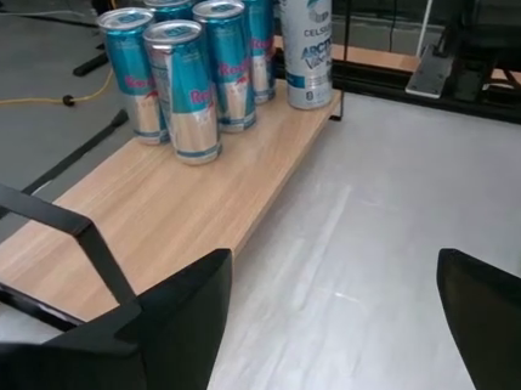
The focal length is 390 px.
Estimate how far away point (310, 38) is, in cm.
43.0
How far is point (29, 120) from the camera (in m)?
2.203
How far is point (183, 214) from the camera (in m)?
0.355
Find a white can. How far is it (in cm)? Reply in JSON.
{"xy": [312, 41], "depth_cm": 43.2}
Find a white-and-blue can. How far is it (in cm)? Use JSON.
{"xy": [124, 22], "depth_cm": 36.2}
